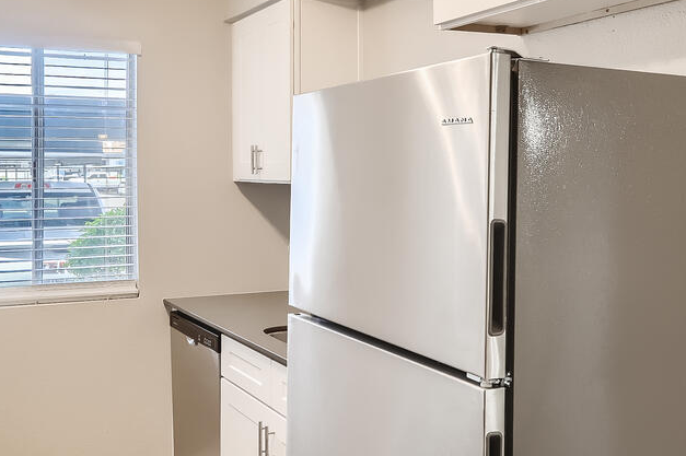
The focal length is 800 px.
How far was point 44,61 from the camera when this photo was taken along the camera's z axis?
3333 mm

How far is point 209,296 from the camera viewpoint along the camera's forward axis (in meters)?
3.72

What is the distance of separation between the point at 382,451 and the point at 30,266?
2.20m

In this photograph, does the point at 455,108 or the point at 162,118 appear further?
the point at 162,118

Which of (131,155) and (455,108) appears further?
(131,155)

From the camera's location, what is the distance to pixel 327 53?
3.23 m

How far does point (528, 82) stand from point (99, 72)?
253 cm

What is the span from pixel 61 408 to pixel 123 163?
1094mm

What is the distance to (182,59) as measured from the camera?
361cm

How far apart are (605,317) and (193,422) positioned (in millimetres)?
2275

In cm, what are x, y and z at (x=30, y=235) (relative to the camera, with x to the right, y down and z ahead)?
(-136, 3, 337)

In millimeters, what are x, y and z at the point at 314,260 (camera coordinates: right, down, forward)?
(-76, 74, 1962)

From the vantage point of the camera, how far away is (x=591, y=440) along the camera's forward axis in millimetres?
1512

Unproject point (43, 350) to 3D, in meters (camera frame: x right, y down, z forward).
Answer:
(-1.29, 0.52, 3.37)

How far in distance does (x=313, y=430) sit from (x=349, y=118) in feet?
2.53

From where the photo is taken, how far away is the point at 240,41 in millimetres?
3603

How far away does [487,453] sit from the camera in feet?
4.72

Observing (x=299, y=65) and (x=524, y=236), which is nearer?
(x=524, y=236)

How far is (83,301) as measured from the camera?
345 centimetres

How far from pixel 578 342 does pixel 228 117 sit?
8.38 ft

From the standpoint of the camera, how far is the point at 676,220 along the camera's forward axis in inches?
62.5
